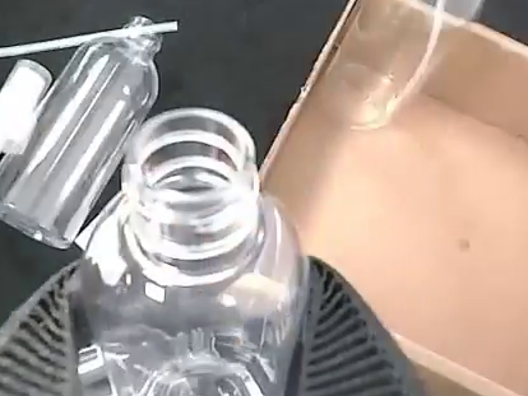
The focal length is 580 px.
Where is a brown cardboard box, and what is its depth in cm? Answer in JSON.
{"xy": [473, 217], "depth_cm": 28.0}
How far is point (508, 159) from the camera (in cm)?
29.3
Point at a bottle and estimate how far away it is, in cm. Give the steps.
Location: (42, 189)
Endpoints: (19, 230), (132, 37)
Span in the image = √((132 − 19)² + (230 − 37)²) = 224 px
Physical span ≈ 10.4 cm
Depth = focal length × physical span ÷ span in the image = 580 × 10.4 ÷ 224 = 26.9 cm
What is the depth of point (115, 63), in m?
0.27
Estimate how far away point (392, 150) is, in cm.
28.7
